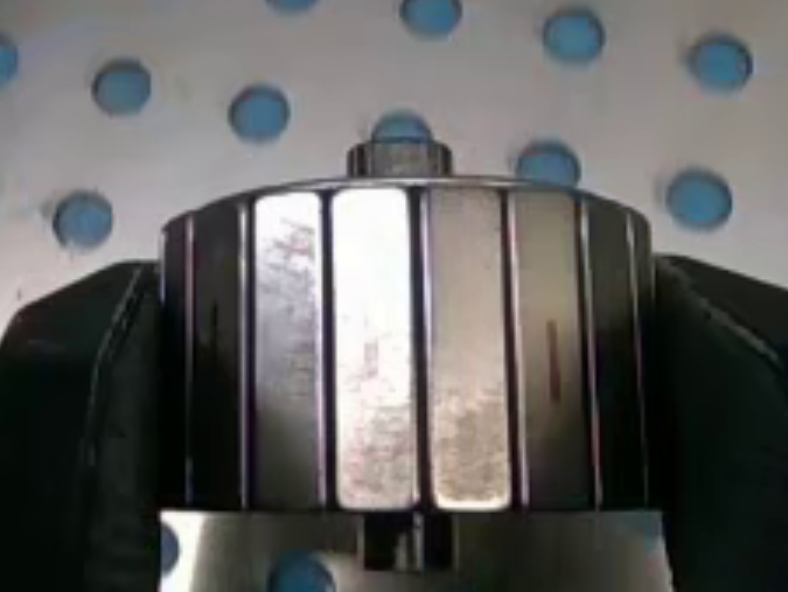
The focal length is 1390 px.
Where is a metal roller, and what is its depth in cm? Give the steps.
Location: (411, 348)
Opposite edges: (171, 350), (640, 357)
Apparent span = sqrt((640 - 171)^2 + (357 - 350)^2) = 469 px
Actual span ≈ 3.2 cm
Depth = focal length * actual span / apparent span = 1390 * 3.2 / 469 = 9.5 cm
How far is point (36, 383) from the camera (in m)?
0.080
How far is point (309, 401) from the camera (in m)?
0.090
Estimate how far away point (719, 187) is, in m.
0.144
